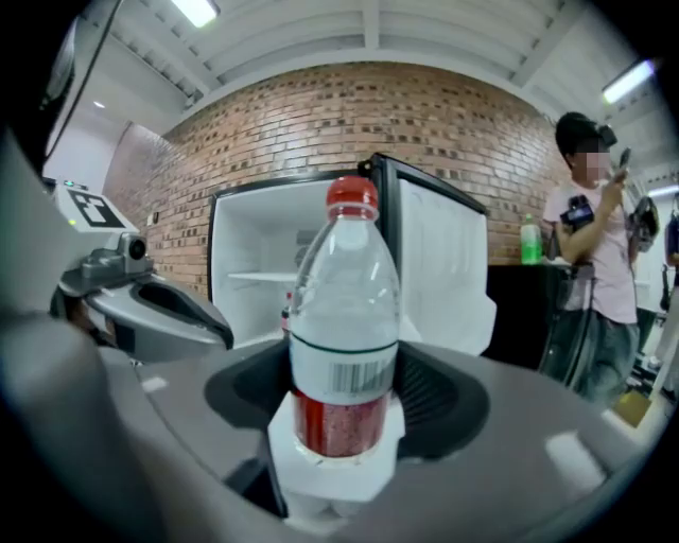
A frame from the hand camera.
From the camera, the spot at pixel (429, 265) is more distant than the spot at pixel (389, 383) by 210 millimetres.
The depth of the spot at pixel (306, 186) is 304 millimetres.
In camera coordinates, the spot at pixel (286, 260) has a depth of 528 millimetres.
Between the spot at pixel (245, 143) and the spot at pixel (361, 413), the distance is 1216 millimetres.
From the viewpoint of this photo, the spot at pixel (245, 143) is 748 millimetres away.
The distance between the camera and the spot at pixel (361, 413) comes out to 61 millimetres.
By my estimate, the spot at pixel (395, 178) is 231 millimetres from the camera.
